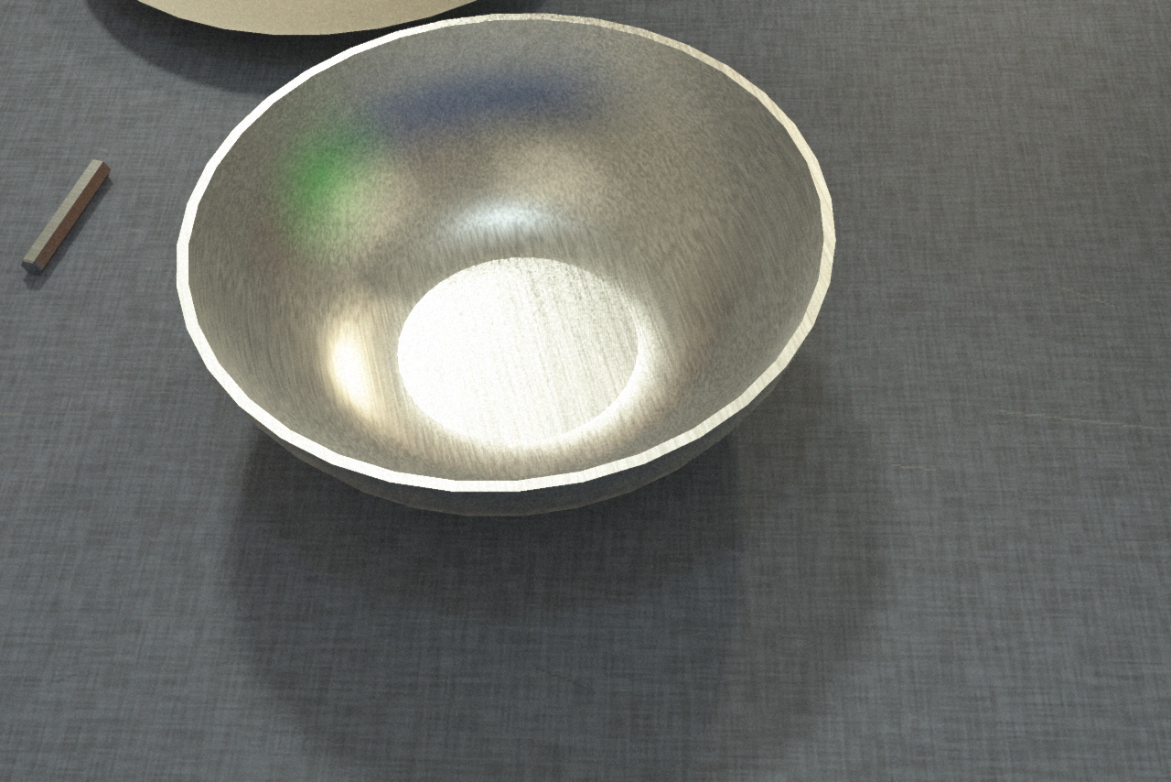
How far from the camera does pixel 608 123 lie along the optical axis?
1.543ft

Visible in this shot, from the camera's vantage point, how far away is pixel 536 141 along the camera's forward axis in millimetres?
476

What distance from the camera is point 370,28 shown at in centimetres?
52.1

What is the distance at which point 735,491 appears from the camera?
1.379ft

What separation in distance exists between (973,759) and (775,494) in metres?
0.087

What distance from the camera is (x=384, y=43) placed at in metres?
0.456

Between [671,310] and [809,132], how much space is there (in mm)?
94

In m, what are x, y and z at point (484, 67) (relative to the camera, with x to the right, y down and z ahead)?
(-0.030, -0.097, 0.469)

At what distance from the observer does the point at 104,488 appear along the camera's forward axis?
0.427 m

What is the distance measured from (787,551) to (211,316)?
16.3 cm

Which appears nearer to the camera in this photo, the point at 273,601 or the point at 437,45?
the point at 273,601

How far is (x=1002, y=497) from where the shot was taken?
41.6 cm

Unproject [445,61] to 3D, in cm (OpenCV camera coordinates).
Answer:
(-4.2, -9.8, 46.6)

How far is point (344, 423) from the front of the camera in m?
0.423

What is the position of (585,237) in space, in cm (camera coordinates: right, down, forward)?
(0.0, -4.6, 47.2)

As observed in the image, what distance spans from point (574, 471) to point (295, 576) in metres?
0.078

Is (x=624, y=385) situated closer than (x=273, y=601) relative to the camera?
No

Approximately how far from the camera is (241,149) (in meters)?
0.434

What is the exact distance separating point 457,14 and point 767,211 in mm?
168

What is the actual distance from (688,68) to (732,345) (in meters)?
0.084
